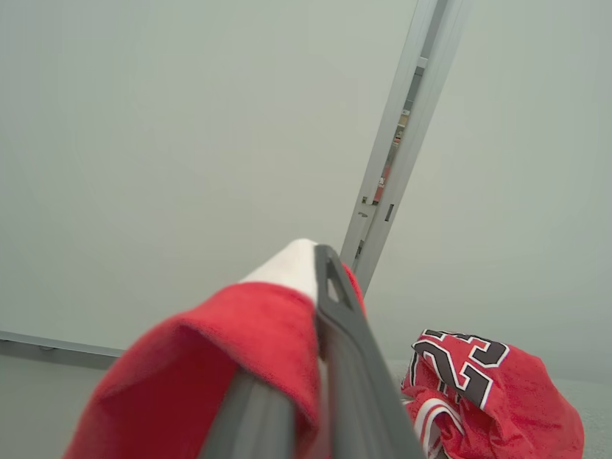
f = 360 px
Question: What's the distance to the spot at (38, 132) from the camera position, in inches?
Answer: 22.7

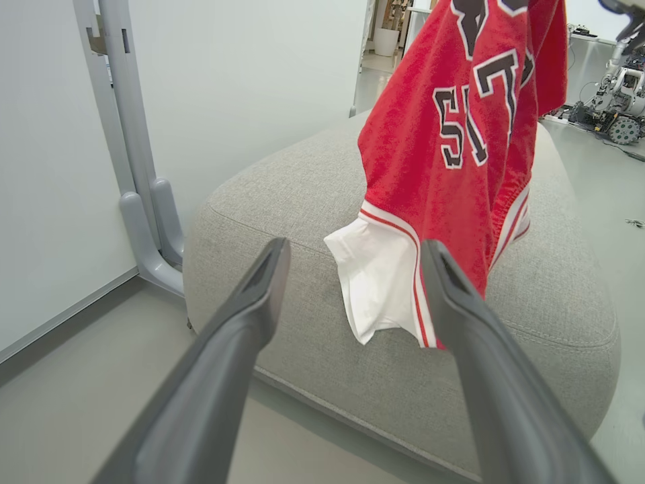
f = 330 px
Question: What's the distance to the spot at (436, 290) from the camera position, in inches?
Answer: 3.5

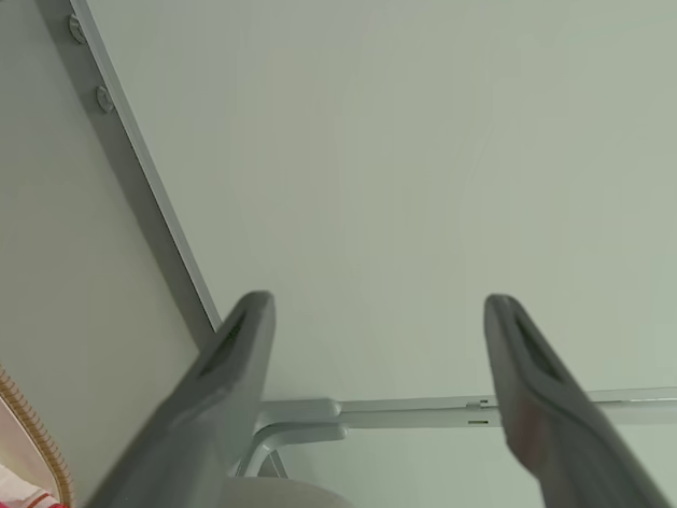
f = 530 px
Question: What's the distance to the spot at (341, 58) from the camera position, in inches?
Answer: 24.9

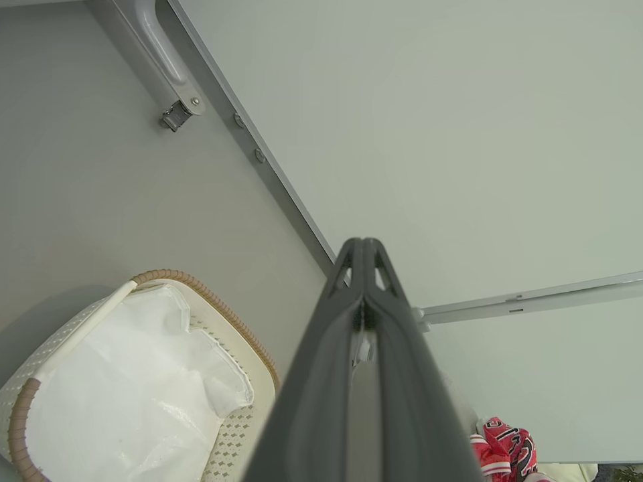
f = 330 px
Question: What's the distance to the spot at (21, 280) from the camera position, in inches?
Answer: 16.2

